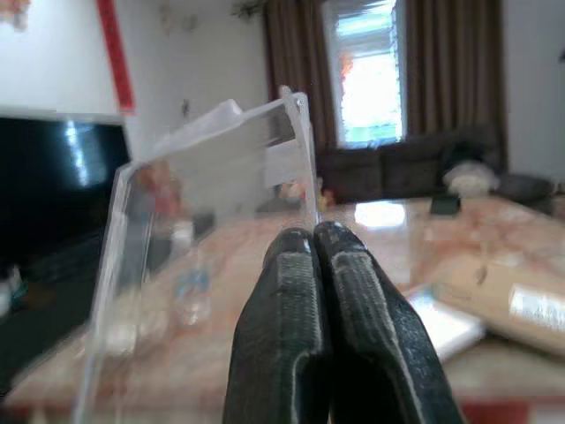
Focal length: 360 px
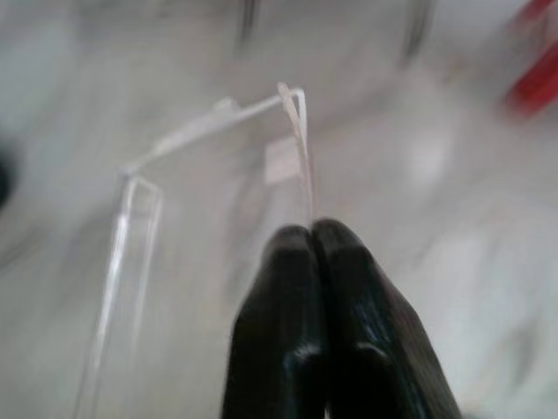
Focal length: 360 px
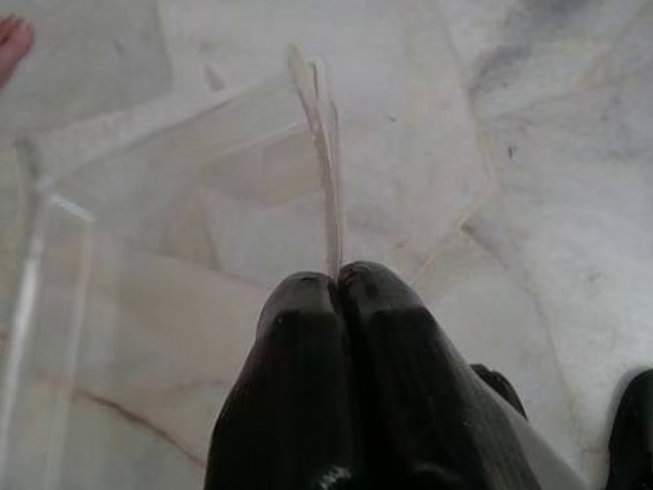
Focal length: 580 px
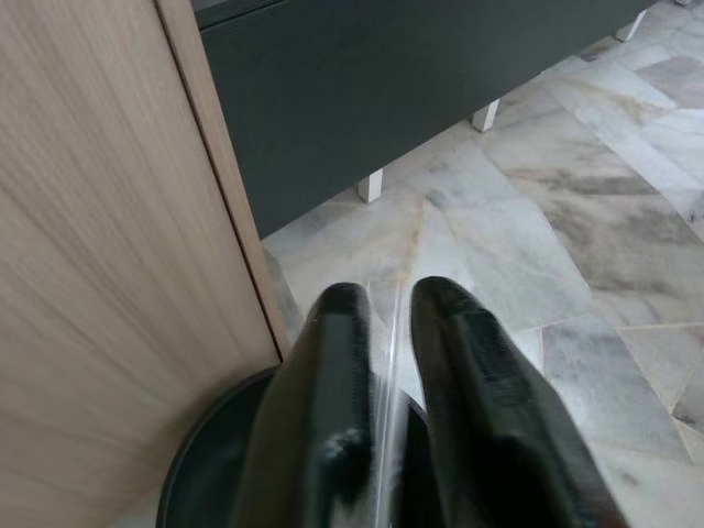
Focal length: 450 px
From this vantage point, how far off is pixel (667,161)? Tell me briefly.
Estimated at 1117mm.
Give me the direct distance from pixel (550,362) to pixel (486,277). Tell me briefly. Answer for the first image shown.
Estimated: 121mm.
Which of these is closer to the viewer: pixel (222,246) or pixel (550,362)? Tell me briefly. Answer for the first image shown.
The nearer one is pixel (222,246).
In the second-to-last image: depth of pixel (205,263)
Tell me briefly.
Approximately 699mm.
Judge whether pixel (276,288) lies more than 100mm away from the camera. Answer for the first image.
No.
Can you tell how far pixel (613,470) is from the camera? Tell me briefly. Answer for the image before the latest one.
Approximately 613mm.
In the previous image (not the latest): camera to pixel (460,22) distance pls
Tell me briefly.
I'd say 690mm.
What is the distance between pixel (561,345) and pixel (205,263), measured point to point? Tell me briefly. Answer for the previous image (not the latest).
414mm
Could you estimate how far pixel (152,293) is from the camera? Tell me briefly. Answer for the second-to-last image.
Estimated at 704mm.
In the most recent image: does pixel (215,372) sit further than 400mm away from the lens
Yes.
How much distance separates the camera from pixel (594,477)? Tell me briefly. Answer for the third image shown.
Estimated at 620mm.
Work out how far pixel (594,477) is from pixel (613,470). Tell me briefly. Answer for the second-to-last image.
Estimated: 21mm.
